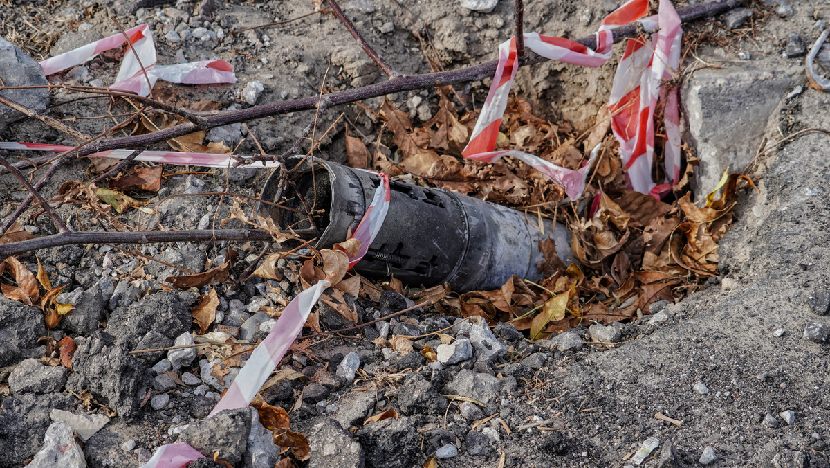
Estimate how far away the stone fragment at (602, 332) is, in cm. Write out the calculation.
Opposite edges: (588, 331), (621, 333)
Physical size ~ 4.6 cm
Size in pixels = sqrt((621 - 588)**2 + (333 - 331)**2) = 33 px
Focal length ~ 2150 px
Depth = focal length * physical size / size in pixels = 2150 * 4.6 / 33 = 299.7 cm
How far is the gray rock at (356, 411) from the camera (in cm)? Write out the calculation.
Opposite edges: (337, 420), (375, 390)
Physical size ~ 6.4 cm
Size in pixels = sqrt((375 - 337)**2 + (420 - 390)**2) = 48 px
Depth = focal length * physical size / size in pixels = 2150 * 6.4 / 48 = 286.7 cm
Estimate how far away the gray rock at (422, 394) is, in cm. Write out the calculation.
Opposite edges: (397, 399), (446, 399)
Physical size ~ 6.5 cm
Size in pixels = 446 - 397 = 49 px
Depth = focal length * physical size / size in pixels = 2150 * 6.5 / 49 = 285.2 cm
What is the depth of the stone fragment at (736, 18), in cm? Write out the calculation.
Opposite edges: (725, 23), (751, 10)
Physical size ~ 4.4 cm
Size in pixels = sqrt((751 - 725)**2 + (23 - 10)**2) = 29 px
Depth = focal length * physical size / size in pixels = 2150 * 4.4 / 29 = 326.2 cm
